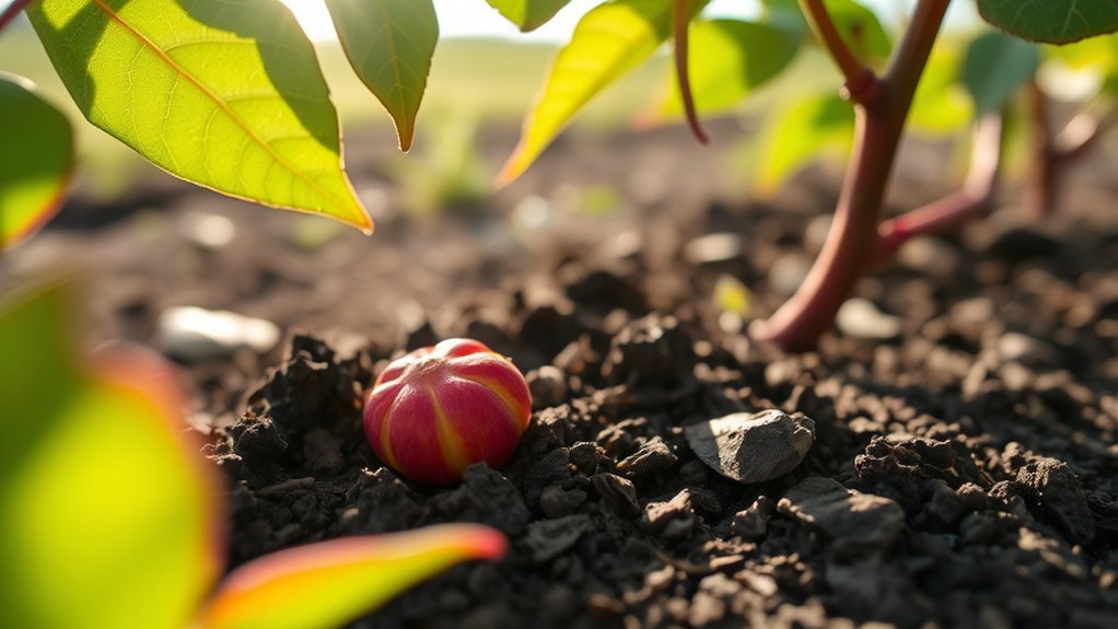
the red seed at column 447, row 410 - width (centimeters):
2
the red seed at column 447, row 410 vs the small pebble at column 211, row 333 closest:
red seed
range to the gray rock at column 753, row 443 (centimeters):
17
